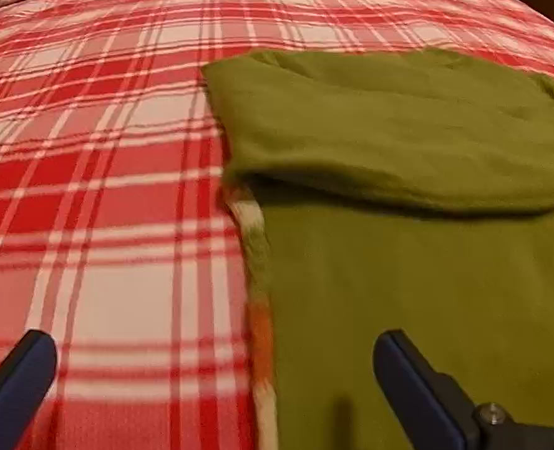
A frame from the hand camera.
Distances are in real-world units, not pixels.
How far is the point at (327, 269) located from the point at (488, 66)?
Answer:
34.9 cm
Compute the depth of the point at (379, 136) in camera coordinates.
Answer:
22.9 cm
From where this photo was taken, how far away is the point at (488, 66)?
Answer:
35.5 cm
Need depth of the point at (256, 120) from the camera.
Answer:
22.0 cm
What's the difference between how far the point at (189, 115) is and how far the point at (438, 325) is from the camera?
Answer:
11.2 cm
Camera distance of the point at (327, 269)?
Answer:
16.7 cm
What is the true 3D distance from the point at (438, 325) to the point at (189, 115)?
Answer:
21.3 cm
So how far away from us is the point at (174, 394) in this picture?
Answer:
13.1 cm
